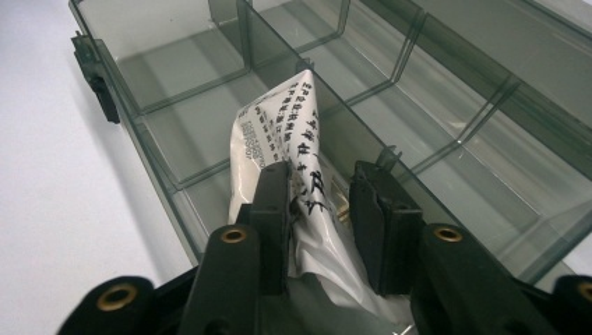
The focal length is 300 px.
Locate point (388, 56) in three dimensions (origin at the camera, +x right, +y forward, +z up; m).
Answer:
(0.051, 0.165, 0.060)

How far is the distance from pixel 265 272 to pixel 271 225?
1.1 cm

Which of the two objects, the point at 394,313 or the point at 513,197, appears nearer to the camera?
the point at 394,313

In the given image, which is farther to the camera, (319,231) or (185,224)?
(185,224)

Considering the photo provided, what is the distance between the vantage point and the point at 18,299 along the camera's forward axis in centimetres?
10.8

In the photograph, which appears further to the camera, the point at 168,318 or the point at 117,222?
the point at 117,222

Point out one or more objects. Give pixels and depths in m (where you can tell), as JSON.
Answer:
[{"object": "printed packet", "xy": [279, 131]}, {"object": "compartment box", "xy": [487, 105], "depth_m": 0.127}]

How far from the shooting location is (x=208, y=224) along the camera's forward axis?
0.124 m

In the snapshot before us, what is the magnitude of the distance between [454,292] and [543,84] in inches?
6.99

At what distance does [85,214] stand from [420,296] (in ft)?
0.422

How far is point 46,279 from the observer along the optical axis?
11.1 cm

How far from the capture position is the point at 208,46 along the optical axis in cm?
17.8

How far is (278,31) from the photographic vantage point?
0.187 meters

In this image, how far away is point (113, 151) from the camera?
0.141 m

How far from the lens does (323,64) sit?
173mm

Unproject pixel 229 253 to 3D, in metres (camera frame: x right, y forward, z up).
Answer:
(-0.013, 0.061, -0.017)

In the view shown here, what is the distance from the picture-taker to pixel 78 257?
0.116m
